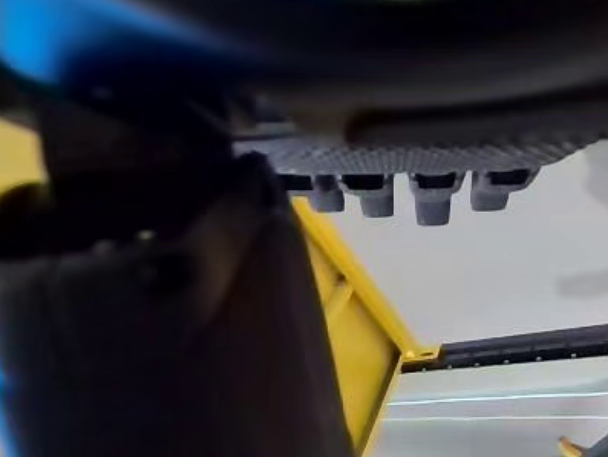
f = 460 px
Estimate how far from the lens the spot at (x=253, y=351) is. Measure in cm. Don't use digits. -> Six centimetres
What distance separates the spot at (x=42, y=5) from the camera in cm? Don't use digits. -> Six centimetres
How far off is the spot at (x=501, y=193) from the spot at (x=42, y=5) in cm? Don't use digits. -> Eleven centimetres
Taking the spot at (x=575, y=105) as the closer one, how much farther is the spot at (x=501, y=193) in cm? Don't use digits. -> Seven centimetres
